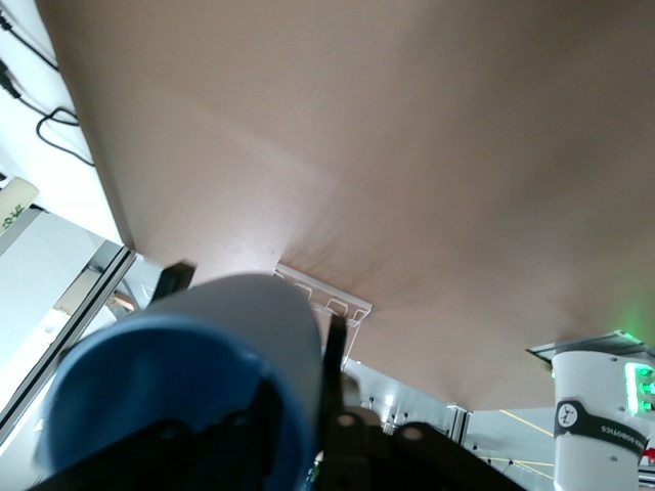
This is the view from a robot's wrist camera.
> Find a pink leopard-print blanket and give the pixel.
not in the image
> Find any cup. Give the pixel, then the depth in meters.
(193, 378), 0.19 m
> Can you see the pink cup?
no
